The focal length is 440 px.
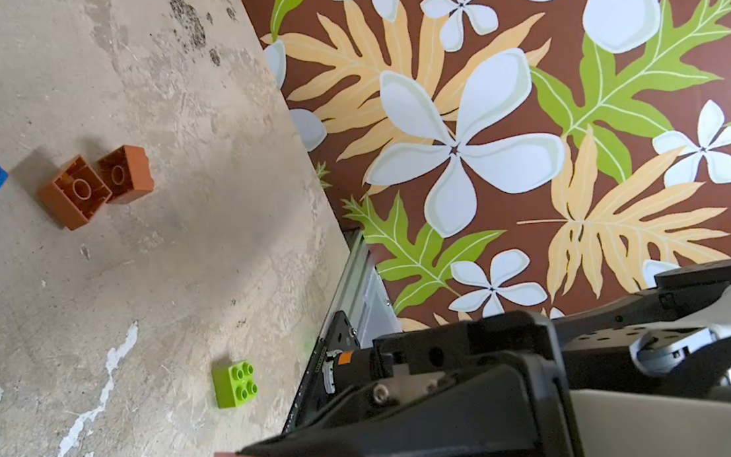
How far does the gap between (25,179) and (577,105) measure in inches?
25.29

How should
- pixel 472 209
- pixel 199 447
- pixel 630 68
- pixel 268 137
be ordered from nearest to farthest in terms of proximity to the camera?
pixel 199 447, pixel 268 137, pixel 630 68, pixel 472 209

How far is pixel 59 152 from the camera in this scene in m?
0.272

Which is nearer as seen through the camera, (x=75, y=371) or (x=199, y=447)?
(x=75, y=371)

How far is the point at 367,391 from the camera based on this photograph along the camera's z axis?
15.9 centimetres

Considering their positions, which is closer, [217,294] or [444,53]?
[217,294]

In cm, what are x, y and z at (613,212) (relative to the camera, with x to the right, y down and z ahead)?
(33.1, -1.5, 71.2)

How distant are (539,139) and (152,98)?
52.1 centimetres

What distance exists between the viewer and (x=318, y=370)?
52.2 cm

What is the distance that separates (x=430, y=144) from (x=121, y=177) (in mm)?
502

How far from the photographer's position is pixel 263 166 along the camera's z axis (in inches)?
21.18

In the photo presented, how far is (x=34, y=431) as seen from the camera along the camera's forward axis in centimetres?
20.8

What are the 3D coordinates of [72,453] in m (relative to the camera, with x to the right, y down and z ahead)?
(-0.173, 0.125, 0.224)

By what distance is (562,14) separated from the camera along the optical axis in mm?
624

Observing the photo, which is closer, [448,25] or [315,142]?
[448,25]

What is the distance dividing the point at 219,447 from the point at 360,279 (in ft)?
1.380

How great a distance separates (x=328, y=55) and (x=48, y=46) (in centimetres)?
44.9

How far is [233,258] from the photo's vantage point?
429 mm

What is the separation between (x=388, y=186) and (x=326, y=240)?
0.512 ft

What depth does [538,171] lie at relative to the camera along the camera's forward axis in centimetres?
70.6

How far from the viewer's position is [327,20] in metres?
0.668

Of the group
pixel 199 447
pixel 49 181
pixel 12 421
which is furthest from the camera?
pixel 199 447

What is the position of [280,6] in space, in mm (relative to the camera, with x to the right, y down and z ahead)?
(-132, -305, 671)
